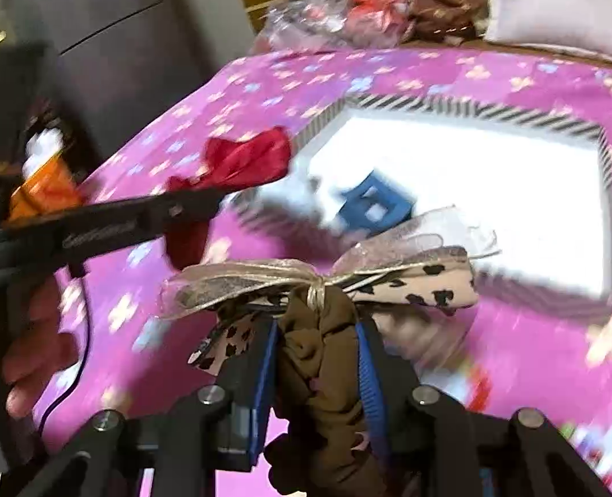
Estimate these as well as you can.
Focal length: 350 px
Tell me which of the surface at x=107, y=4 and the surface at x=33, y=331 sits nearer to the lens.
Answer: The surface at x=33, y=331 is nearer.
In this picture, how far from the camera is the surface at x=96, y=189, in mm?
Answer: Close to 594 mm.
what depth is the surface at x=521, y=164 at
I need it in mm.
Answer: The camera is 296 mm from the surface at x=521, y=164.
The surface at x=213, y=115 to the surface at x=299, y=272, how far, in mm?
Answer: About 616 mm.
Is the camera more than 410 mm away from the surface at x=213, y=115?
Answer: yes
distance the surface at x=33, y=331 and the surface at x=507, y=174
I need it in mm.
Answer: About 381 mm.
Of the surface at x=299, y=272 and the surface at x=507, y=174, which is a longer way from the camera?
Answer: I'd go with the surface at x=507, y=174.
